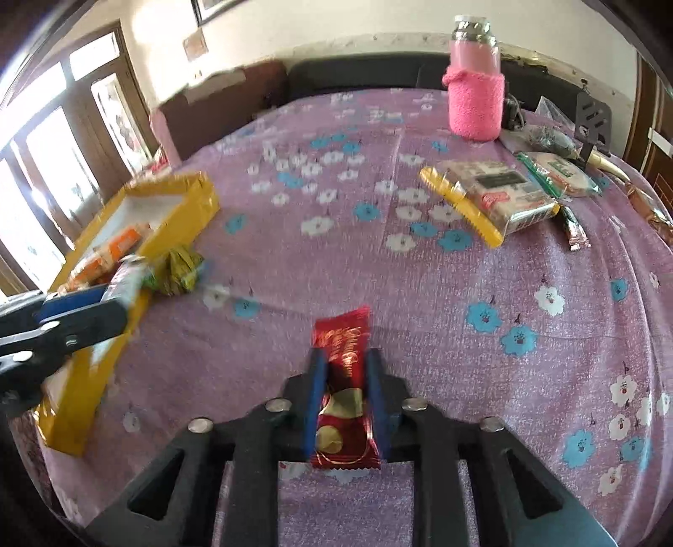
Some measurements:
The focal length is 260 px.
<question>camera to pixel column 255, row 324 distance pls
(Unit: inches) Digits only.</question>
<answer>6.1</answer>
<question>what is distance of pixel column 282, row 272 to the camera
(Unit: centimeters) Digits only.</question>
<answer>17.8</answer>
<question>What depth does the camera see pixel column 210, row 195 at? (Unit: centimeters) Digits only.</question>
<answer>22.9</answer>
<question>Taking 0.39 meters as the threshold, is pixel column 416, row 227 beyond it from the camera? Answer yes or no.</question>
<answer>no</answer>
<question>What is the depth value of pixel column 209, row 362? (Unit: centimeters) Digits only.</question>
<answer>14.3</answer>
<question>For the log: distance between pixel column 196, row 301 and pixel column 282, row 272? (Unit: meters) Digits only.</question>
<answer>0.072</answer>
